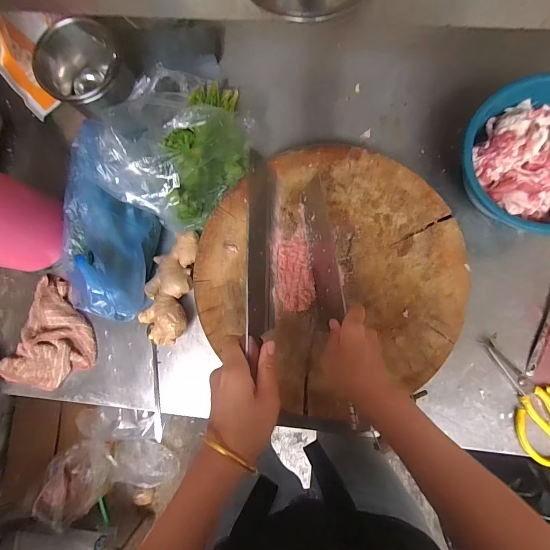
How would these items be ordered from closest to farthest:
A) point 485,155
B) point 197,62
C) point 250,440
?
point 250,440, point 485,155, point 197,62

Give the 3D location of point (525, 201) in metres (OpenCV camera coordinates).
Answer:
(0.357, -0.105, 0.458)

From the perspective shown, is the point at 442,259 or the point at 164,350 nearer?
the point at 442,259

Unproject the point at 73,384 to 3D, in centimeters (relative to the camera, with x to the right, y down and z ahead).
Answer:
(-33.5, 18.2, 53.3)

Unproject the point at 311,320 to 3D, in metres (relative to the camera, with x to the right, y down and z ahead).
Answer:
(0.055, 0.068, 0.479)

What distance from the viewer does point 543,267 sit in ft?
1.725

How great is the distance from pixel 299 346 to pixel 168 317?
21.0cm

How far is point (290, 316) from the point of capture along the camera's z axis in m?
0.477

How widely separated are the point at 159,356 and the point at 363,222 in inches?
15.60

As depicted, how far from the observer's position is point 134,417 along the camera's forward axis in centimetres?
104.2

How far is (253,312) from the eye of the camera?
1.041 ft

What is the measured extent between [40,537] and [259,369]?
1.206m

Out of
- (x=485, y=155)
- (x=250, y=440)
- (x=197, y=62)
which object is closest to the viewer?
(x=250, y=440)

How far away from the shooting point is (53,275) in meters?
0.553

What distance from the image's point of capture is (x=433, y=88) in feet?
2.004

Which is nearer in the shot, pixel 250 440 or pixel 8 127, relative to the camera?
pixel 250 440

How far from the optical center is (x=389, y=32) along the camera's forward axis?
21.64 inches

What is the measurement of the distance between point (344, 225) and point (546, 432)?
1.452 feet

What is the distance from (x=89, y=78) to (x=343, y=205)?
501mm

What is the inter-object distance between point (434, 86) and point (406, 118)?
114 mm

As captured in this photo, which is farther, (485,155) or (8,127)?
(8,127)

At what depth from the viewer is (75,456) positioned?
100.0cm

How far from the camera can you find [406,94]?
1.875ft
